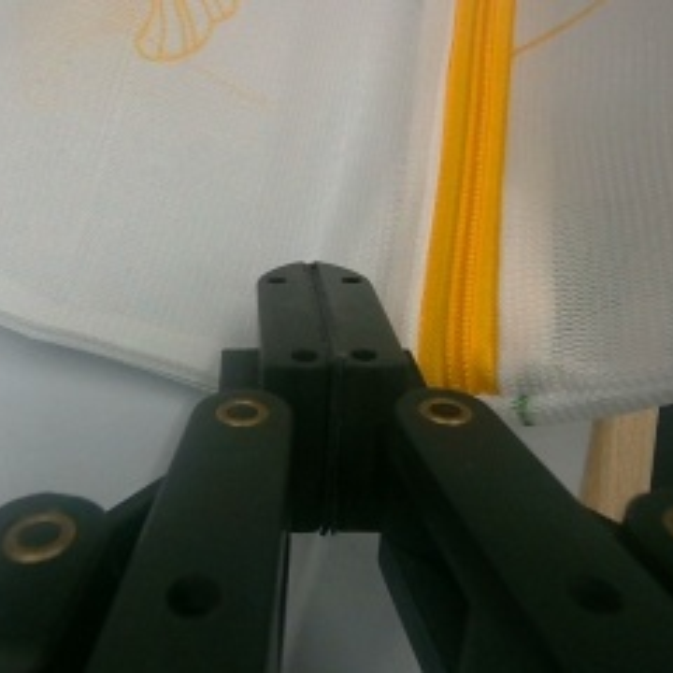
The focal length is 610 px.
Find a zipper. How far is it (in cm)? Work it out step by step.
Position in the image: (469, 211)
Edges: (436, 195), (500, 198)
Size in pixels = sqrt((500 - 436)^2 + (198 - 195)^2) = 64 px
Physical size ≈ 1.2 cm
Distance = focal length * physical size / size in pixels = 610 * 1.2 / 64 = 11.4 cm
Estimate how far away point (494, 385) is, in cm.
9.5
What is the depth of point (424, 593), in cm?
6.9
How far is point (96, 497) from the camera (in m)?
0.097
